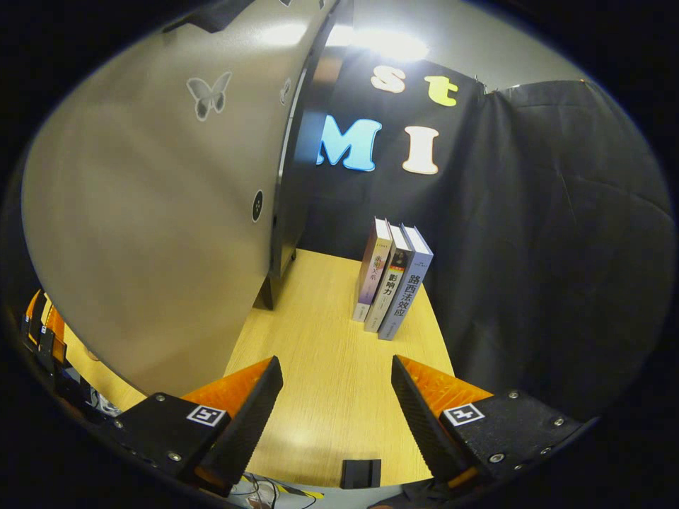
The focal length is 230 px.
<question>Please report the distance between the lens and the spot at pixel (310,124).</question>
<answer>It's 15.5 in away.</answer>
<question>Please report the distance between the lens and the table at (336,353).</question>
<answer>It's 15.9 in away.</answer>
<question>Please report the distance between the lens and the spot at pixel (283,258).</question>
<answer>It's 18.1 in away.</answer>
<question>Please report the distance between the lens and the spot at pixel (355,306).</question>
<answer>It's 19.4 in away.</answer>
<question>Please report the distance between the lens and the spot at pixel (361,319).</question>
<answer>It's 19.4 in away.</answer>
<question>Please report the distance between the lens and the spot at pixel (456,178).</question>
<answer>It's 35.7 in away.</answer>
